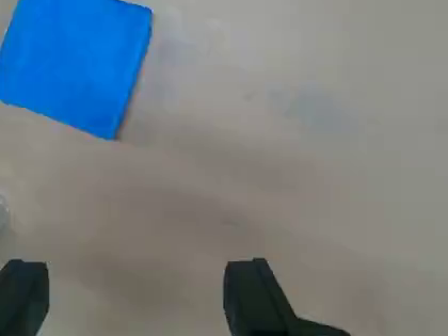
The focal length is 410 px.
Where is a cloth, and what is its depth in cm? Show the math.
Location: (75, 42)
Opposite edges: (8, 27), (137, 73)
Size in the image = √((137 - 8)² + (73 - 27)²) = 137 px
Actual size ≈ 17.8 cm
Depth = focal length · actual size / size in the image = 410 · 17.8 / 137 = 53.3 cm
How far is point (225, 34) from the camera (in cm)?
56.2
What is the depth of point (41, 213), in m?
0.617
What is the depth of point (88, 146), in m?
0.597
